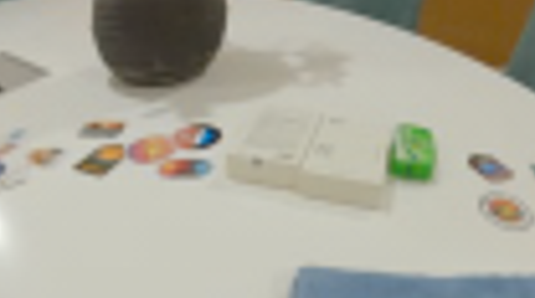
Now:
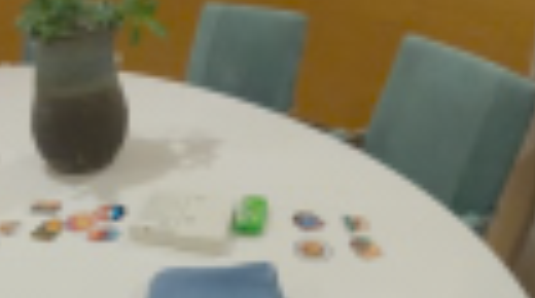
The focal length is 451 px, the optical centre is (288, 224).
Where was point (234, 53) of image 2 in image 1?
out of view
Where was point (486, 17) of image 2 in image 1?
out of view
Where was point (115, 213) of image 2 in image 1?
[206, 137]
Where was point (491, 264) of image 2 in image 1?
out of view
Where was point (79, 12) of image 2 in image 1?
out of view
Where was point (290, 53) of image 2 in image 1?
out of view
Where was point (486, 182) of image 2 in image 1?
out of view
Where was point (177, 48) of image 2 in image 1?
out of view
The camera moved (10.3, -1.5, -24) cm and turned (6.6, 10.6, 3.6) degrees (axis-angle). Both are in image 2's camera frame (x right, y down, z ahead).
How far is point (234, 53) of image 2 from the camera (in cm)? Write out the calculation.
Match in image 1: out of view, so can't triangulate
Depth ≈ 166.8 cm
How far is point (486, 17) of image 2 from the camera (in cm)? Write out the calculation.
Match in image 1: out of view, so can't triangulate
Depth ≈ 208.9 cm
